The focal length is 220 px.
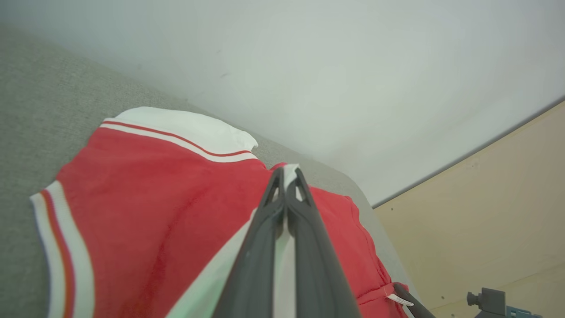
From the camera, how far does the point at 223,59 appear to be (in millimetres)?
387

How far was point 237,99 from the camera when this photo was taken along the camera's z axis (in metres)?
0.46

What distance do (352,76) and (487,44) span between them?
1.269 feet

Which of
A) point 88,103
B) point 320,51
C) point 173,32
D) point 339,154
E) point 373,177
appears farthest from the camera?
point 373,177

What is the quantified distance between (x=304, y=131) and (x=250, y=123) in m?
0.15

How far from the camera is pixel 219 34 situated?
35.5 cm

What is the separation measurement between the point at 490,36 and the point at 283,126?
570mm

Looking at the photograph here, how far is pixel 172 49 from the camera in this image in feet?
1.15

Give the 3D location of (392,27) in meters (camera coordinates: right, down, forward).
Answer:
(0.224, -0.289, 0.434)

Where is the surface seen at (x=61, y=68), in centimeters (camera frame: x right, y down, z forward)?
(-21.0, -9.4, 19.2)

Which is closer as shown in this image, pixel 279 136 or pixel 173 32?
pixel 173 32

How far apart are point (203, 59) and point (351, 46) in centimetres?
29.3

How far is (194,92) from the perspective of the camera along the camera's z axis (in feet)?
1.37

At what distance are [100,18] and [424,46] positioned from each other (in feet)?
2.04

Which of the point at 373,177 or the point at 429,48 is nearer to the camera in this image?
the point at 429,48

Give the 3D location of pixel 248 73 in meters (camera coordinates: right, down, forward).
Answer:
(-0.068, -0.184, 0.421)

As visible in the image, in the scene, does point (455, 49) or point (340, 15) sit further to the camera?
point (455, 49)

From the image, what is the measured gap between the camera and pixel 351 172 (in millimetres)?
814

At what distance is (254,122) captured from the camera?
51.3 cm

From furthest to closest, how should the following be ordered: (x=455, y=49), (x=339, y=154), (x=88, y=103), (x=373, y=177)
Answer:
(x=373, y=177) → (x=339, y=154) → (x=455, y=49) → (x=88, y=103)

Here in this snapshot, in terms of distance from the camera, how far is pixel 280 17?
0.36 metres

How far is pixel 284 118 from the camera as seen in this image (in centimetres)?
52.9

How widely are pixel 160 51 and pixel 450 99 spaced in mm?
790
